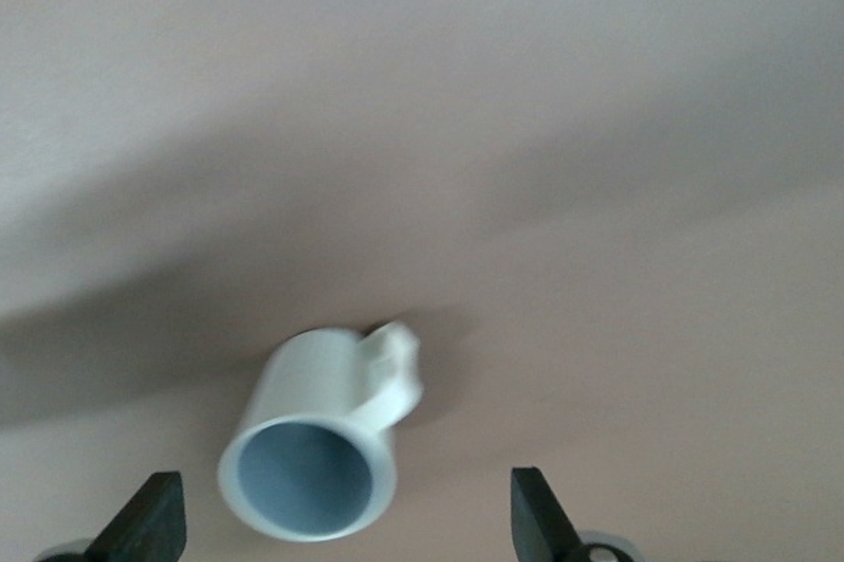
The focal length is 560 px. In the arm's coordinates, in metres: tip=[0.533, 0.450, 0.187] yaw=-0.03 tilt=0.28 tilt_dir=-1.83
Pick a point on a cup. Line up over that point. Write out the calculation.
Cup: pixel (308, 437)
Going straight down, the gripper lands at: (386, 253)
Error right in the picture ≈ -0.044 m
Error up in the picture ≈ -0.096 m
Picture right, in the arm's axes = (cos(yaw), sin(yaw)) = (cos(-0.03), sin(-0.03)) = (1.000, -0.030)
Picture up, in the arm's axes = (-sin(yaw), cos(yaw)) = (0.030, 1.000)
Move = error right · picture right + error up · picture up = -0.044 · (1.000, -0.030) + (-0.096) · (0.030, 1.000) = (-0.047, -0.095) m
New position = tip + move = (0.533, 0.450) + (-0.047, -0.095) = (0.486, 0.355) m
Distance to move = √((-0.047)² + (-0.095)²) = 0.106 m
Lined up to begin with (within 0.02 m)? 0.106 ≥ 0.02, so no
